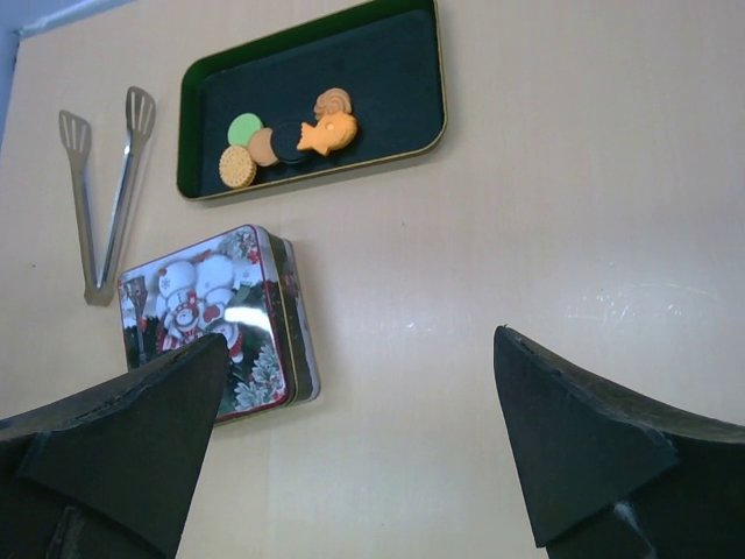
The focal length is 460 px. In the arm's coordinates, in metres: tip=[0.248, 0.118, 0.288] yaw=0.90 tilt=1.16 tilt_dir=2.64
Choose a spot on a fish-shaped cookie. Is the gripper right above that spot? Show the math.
Fish-shaped cookie: pixel (334, 131)
Where the gripper would land: (488, 378)
Offset right in the picture ≈ -0.129 m
Offset up in the picture ≈ 0.249 m
Picture right, in the arm's axes = (cos(yaw), sin(yaw)) = (cos(0.90), sin(0.90)) = (0.622, 0.783)
Picture up, in the arm's axes = (-sin(yaw), cos(yaw)) = (-0.783, 0.622)
Move = offset right × picture right + offset up × picture up = -0.129 × (0.622, 0.783) + 0.249 × (-0.783, 0.622) = (-0.275, 0.054) m
Target = tip + move = (0.248, 0.118) + (-0.275, 0.054) = (-0.027, 0.172) m
Length of the move = √((-0.275)² + 0.054²) = 0.280 m
Lined up (within 0.02 m)? 0.280 ≥ 0.02, so no
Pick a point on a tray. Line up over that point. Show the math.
Tray: pixel (376, 49)
Where the gripper would land: (488, 378)
Offset right in the picture ≈ -0.087 m
Offset up in the picture ≈ 0.346 m
Picture right, in the arm's axes = (cos(yaw), sin(yaw)) = (cos(0.90), sin(0.90)) = (0.622, 0.783)
Picture up, in the arm's axes = (-sin(yaw), cos(yaw)) = (-0.783, 0.622)
Move = offset right × picture right + offset up × picture up = -0.087 × (0.622, 0.783) + 0.346 × (-0.783, 0.622) = (-0.325, 0.147) m
Target = tip + move = (0.248, 0.118) + (-0.325, 0.147) = (-0.077, 0.265) m
Length of the move = √((-0.325)² + 0.147²) = 0.357 m
Already lined up (within 0.02 m)? 0.357 ≥ 0.02, so no
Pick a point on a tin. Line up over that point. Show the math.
Tin: pixel (231, 284)
Where the gripper would land: (488, 378)
Offset right in the picture ≈ -0.212 m
Offset up in the picture ≈ 0.088 m
Picture right, in the arm's axes = (cos(yaw), sin(yaw)) = (cos(0.90), sin(0.90)) = (0.622, 0.783)
Picture up, in the arm's axes = (-sin(yaw), cos(yaw)) = (-0.783, 0.622)
Move = offset right × picture right + offset up × picture up = -0.212 × (0.622, 0.783) + 0.088 × (-0.783, 0.622) = (-0.201, -0.111) m
Target = tip + move = (0.248, 0.118) + (-0.201, -0.111) = (0.047, 0.007) m
Length of the move = √((-0.201)² + (-0.111)²) = 0.230 m
Already lined up (within 0.02 m)? 0.230 ≥ 0.02, so no
